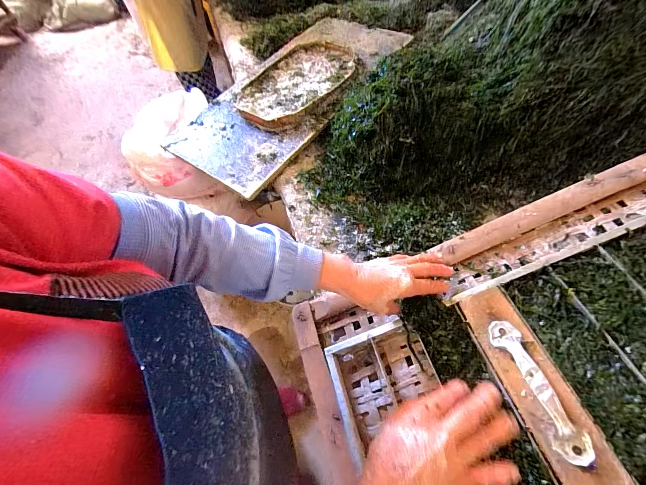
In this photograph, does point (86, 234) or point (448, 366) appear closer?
point (86, 234)

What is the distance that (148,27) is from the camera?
139.7 cm

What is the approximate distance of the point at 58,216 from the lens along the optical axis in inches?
7.81

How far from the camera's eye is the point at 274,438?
0.66 meters

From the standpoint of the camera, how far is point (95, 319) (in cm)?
16.6

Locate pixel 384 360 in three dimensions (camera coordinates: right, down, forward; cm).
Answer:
(8.9, 17.1, 43.0)

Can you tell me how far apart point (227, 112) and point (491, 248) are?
28.51 inches

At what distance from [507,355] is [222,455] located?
1.053ft

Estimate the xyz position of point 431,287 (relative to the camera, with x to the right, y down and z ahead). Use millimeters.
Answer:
(146, 61, 400)

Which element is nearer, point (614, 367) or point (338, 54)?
point (614, 367)

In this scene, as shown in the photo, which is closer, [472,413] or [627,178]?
[472,413]

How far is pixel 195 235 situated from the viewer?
12.27 inches

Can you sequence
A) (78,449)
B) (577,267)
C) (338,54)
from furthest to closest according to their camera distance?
(338,54) > (577,267) > (78,449)

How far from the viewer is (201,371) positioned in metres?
0.21

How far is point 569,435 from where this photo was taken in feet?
0.97

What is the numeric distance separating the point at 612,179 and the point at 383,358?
414mm

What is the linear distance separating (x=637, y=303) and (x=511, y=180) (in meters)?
0.34

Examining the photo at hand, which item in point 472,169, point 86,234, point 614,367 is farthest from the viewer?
point 472,169

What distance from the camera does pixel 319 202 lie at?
2.102 feet

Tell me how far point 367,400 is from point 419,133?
1.661 feet

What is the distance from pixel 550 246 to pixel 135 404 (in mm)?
507

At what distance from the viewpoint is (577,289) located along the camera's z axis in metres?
0.37

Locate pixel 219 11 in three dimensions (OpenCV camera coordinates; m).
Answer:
(-0.424, -0.944, 1.218)
